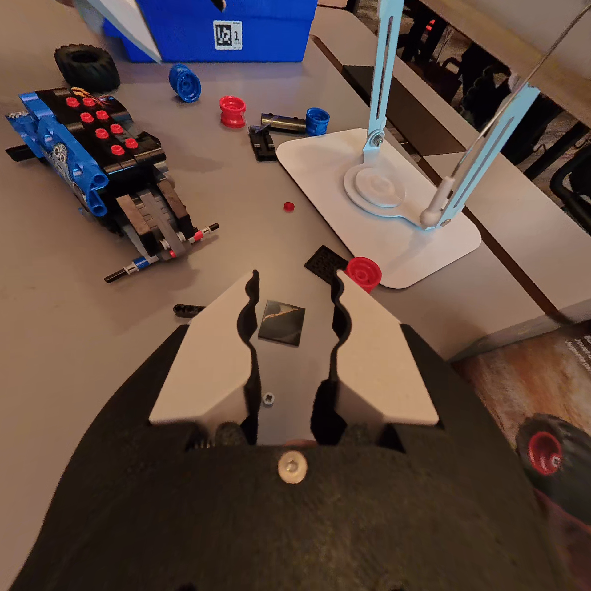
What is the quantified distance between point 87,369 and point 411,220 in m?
0.312

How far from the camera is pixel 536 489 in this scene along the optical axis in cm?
15.4

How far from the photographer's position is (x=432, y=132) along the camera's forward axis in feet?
1.279

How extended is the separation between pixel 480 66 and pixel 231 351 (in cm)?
232.0

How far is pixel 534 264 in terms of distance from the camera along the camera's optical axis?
285 millimetres

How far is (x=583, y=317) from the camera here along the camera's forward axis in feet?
0.405

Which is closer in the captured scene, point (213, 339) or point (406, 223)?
point (213, 339)

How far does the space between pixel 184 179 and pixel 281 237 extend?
118mm

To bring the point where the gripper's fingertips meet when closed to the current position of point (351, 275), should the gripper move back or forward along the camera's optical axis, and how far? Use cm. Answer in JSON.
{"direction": "forward", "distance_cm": 5.6}

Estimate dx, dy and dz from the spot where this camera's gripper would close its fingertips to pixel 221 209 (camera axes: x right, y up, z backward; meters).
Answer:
(-0.073, 0.069, -0.089)

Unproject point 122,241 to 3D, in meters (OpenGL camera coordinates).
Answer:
(-0.144, 0.045, -0.206)

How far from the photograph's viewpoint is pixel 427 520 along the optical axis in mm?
43

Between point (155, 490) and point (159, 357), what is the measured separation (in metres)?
0.040

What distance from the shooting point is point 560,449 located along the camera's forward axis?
0.136 m

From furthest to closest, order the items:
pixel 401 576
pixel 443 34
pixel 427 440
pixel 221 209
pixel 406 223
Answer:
pixel 443 34 > pixel 406 223 > pixel 221 209 > pixel 427 440 > pixel 401 576

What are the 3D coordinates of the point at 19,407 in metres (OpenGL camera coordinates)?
(-0.161, -0.065, -0.144)

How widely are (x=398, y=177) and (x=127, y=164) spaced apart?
28.0cm

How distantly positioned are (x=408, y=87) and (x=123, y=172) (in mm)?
539

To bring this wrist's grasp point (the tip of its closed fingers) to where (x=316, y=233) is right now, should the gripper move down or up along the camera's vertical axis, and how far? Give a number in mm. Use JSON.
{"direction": "up", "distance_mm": 48}

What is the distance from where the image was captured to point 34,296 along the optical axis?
0.175 meters

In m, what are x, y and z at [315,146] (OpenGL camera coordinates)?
(0.025, 0.188, -0.312)

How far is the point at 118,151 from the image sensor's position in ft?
0.436

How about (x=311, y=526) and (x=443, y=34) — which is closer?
(x=311, y=526)

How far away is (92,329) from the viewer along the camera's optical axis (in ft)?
0.562

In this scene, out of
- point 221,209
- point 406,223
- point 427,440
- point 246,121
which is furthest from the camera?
point 246,121

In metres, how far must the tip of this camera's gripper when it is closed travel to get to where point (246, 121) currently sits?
0.271

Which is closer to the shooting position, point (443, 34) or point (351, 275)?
point (351, 275)
